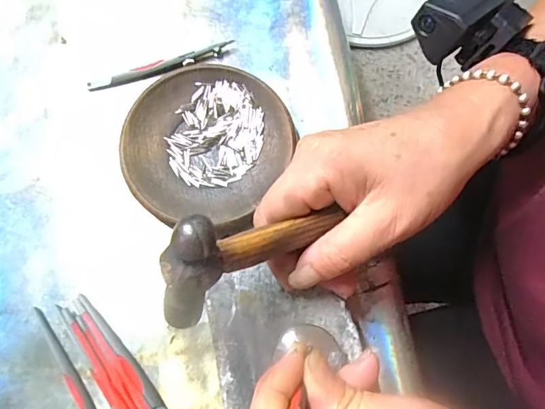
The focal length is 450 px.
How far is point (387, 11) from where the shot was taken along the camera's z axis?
908 millimetres

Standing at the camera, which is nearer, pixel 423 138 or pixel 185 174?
pixel 423 138

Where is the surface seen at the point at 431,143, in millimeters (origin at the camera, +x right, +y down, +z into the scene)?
(74, -28, 210)

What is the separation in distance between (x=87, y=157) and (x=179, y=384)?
163mm

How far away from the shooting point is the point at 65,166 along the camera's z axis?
0.311m

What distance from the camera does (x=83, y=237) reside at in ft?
0.983

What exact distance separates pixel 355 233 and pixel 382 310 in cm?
9.9

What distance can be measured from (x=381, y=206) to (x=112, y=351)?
0.608ft

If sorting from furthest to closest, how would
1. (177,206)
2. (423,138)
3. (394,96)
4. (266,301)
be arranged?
(394,96) > (177,206) > (266,301) > (423,138)

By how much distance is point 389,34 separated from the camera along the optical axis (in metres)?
0.914

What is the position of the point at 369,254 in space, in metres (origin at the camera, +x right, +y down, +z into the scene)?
(0.046, 0.024, 0.213)

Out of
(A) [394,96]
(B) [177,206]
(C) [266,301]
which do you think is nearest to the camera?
(C) [266,301]

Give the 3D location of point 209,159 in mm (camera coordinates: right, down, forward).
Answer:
(-43, -31, 308)

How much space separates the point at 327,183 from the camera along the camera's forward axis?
20.9 centimetres

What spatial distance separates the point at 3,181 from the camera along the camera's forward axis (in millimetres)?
306

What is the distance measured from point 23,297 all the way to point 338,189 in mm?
214

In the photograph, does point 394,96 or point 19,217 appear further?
point 394,96

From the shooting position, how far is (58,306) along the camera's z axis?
28.4cm

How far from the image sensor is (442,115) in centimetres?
22.2

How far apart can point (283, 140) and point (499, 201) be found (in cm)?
17.1

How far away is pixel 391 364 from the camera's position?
0.926 feet

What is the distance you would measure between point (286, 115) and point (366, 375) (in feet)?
0.565
